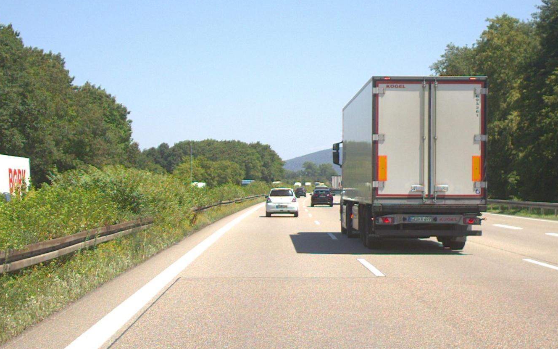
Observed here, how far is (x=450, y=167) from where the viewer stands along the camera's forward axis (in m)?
31.3

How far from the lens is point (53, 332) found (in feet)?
48.4

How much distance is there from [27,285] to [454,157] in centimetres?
1522

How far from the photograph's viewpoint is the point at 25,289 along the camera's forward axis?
17.5 meters

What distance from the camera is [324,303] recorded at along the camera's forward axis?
18.5m

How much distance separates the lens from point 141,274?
24465 millimetres

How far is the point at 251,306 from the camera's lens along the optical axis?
18.1 meters

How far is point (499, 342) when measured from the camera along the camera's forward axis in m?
14.1

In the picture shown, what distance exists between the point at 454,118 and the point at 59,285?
14077mm

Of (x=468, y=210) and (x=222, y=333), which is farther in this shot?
(x=468, y=210)

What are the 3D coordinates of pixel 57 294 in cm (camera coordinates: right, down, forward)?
(-276, 149, 1794)

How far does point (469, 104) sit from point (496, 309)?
13.9m

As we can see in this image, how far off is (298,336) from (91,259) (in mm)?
9092

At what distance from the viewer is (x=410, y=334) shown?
48.4 ft

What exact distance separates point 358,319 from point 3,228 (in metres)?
4.52

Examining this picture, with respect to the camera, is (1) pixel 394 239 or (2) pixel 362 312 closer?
(2) pixel 362 312

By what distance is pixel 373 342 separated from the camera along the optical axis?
1410cm

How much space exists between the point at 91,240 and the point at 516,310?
384 inches

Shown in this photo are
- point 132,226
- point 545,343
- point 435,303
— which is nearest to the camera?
point 545,343

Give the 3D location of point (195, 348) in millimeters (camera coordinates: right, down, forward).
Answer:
(-782, 1611, 13392)

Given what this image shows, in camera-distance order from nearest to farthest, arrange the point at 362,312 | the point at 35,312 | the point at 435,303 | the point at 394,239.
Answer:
the point at 35,312
the point at 362,312
the point at 435,303
the point at 394,239

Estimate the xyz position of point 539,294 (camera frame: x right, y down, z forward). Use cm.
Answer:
(369, 169, 2038)

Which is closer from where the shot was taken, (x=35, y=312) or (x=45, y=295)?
(x=35, y=312)
